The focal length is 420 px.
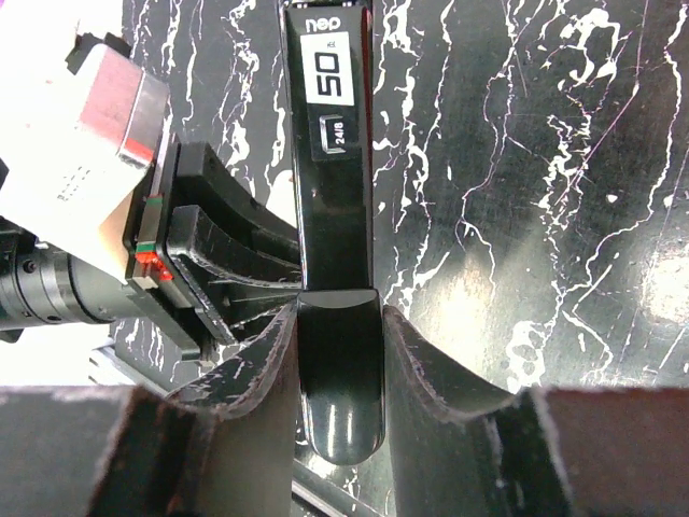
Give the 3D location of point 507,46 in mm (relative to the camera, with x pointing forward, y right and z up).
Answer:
(270, 103, 140)

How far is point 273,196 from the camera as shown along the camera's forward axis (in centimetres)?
39.6

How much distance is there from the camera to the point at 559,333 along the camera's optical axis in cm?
26.8

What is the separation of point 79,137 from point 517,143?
0.247 m

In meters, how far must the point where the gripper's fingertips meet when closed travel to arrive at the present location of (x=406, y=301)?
0.185

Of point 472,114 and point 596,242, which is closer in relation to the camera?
point 596,242

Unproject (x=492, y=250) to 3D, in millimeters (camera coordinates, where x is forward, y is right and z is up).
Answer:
(287, 98, 9)

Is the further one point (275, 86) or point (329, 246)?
point (275, 86)

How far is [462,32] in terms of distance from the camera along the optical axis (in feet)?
0.937

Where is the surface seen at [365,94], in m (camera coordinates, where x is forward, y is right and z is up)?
(0.117, 0.005, 0.047)

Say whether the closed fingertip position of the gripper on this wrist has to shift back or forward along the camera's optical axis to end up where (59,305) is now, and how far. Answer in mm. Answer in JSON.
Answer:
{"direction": "forward", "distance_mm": 42}

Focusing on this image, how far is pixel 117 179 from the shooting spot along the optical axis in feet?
0.398

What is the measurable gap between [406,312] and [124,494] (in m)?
0.306

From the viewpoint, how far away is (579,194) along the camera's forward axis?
25.5cm

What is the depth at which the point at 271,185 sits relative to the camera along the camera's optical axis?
39.7cm

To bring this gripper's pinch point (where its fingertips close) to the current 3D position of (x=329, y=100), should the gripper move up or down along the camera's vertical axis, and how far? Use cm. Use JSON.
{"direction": "up", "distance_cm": 6.4}

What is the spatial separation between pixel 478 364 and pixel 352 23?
0.821 ft

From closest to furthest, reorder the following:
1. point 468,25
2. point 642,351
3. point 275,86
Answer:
point 642,351, point 468,25, point 275,86

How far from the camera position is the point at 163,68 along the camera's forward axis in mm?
477

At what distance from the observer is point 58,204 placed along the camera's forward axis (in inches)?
4.97

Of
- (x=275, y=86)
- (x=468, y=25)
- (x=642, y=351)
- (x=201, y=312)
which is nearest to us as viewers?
(x=201, y=312)

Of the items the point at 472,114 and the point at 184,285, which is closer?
the point at 184,285

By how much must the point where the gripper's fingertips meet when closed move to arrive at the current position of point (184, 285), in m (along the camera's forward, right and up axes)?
(0.030, -0.068, 0.010)

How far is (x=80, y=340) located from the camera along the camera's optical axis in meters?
0.625

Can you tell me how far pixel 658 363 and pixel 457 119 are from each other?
196 mm

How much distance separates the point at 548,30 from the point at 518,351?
8.05 inches
